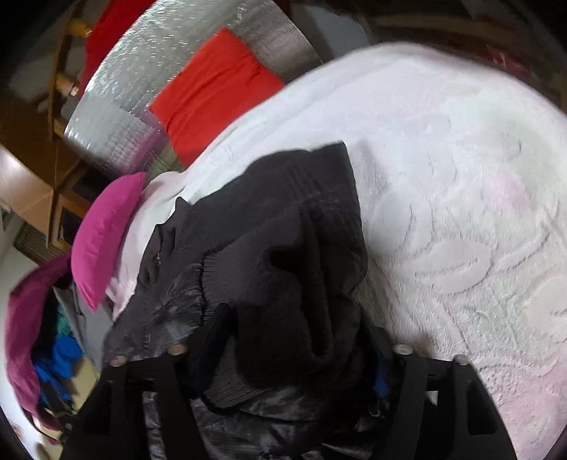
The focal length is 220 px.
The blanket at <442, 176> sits 11.7 cm from the camera.
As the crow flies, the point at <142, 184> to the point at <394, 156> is 53.0 cm.
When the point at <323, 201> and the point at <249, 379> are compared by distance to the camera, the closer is the point at <249, 379>.
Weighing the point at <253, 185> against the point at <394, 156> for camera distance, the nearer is the point at <394, 156>.
